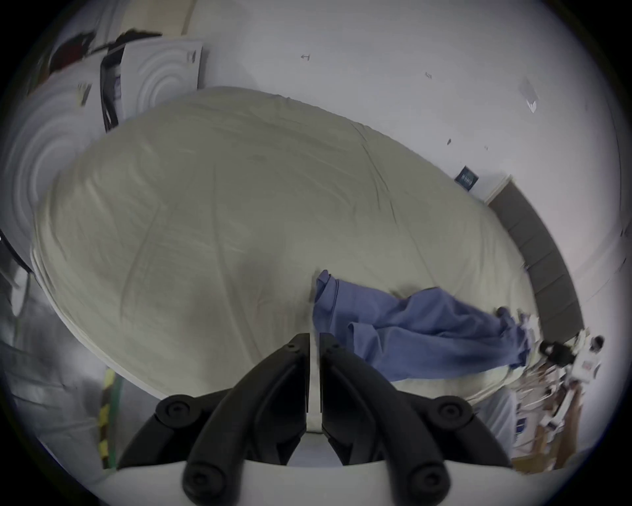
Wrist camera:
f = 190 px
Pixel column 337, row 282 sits 23.8 centimetres from the camera.
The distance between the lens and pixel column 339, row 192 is 35.6 centimetres.
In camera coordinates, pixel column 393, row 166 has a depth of 59.8 centimetres.
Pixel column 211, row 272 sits 19.0 centimetres from the camera.
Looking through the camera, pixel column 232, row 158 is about 29.7 centimetres away.
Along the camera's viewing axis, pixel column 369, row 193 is 40.1 centimetres out.
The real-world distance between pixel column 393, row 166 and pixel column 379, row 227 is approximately 40.1 centimetres.
